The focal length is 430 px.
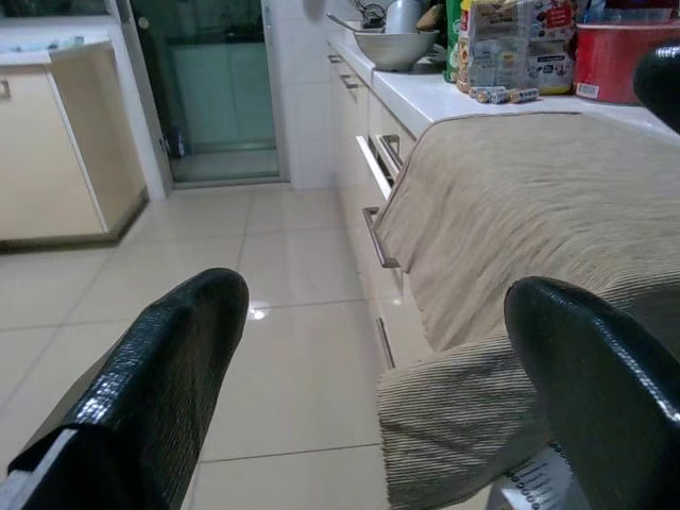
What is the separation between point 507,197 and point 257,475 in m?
0.777

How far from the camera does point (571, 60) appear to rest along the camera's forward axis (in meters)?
0.543

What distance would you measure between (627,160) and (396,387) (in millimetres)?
260

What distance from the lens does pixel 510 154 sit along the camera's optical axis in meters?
0.345

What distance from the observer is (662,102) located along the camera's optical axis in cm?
13.4

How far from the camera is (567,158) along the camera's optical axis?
33.4 cm

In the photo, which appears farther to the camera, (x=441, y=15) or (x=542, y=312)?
(x=441, y=15)

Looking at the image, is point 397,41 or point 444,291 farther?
point 397,41

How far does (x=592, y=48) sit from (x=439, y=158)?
0.899 ft

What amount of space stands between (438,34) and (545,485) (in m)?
0.705

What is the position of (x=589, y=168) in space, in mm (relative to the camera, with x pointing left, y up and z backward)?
(-181, 63, -313)

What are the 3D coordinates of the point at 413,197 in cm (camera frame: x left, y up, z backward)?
(-7.4, 5.9, -44.8)

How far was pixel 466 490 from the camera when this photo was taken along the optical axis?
0.217 meters

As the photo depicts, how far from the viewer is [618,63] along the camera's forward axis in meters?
0.492

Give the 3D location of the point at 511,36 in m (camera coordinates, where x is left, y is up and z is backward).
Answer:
(-0.213, 0.275, -0.537)

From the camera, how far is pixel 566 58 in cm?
54.3

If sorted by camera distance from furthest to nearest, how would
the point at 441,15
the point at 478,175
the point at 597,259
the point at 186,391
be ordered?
the point at 441,15, the point at 478,175, the point at 597,259, the point at 186,391

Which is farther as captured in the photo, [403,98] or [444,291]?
[403,98]

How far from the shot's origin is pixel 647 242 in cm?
21.1

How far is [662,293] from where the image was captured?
0.188 metres

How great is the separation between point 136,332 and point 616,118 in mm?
529

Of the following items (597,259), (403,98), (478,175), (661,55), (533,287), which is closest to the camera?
(533,287)
